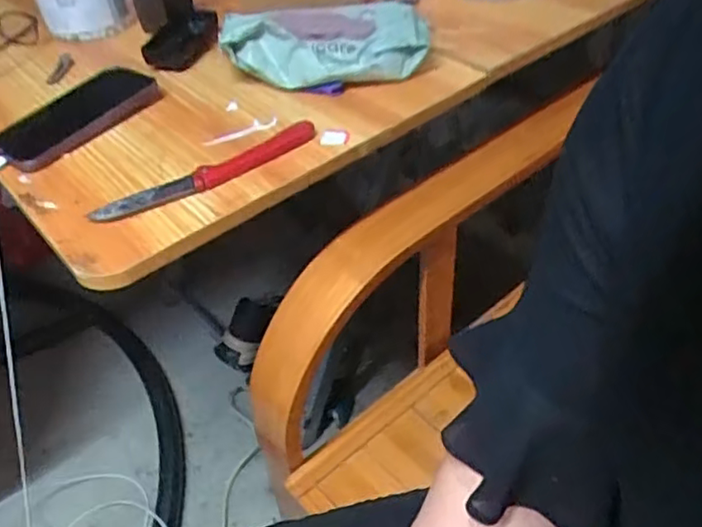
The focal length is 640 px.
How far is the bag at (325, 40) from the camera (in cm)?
62.7
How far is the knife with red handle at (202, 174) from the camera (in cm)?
53.1
